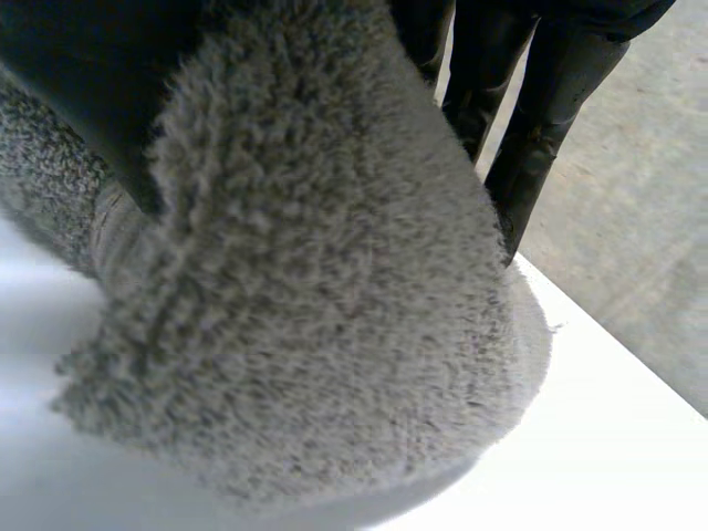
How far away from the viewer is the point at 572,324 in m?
0.452

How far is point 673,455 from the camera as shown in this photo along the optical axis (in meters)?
0.295

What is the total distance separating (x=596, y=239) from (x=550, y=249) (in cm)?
6.1

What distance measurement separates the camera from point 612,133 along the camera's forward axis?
1.919 ft

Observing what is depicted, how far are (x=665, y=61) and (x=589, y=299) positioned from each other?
0.320 m

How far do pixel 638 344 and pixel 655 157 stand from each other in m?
0.238

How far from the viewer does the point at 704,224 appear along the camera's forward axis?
50.8cm

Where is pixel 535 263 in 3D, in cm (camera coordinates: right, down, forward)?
(27.1, 0.3, 63.3)

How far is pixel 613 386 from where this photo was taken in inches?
13.53

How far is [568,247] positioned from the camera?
0.608 meters

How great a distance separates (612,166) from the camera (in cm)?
58.1

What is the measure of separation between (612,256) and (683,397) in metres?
0.184

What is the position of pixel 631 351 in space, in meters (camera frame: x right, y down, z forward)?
(0.353, 0.112, 0.543)

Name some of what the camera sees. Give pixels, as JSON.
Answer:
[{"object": "towel", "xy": [321, 310]}]

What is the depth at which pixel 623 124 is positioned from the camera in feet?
1.896
